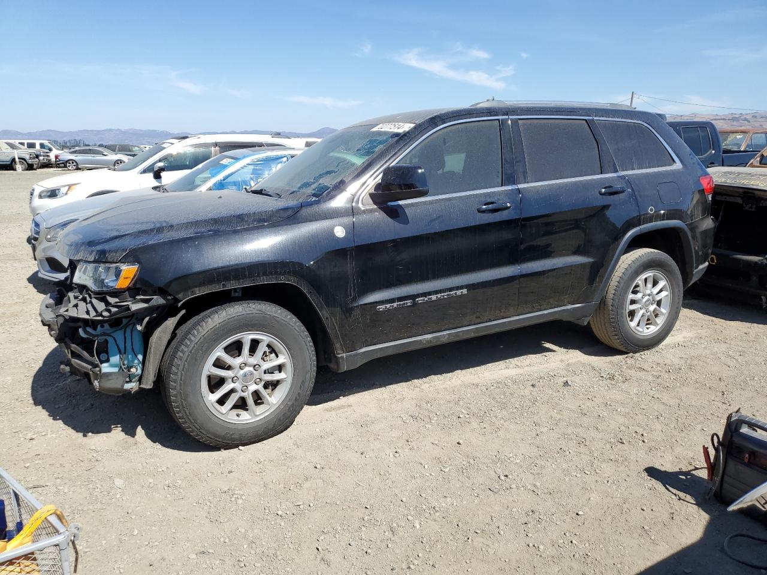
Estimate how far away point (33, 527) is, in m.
2.178
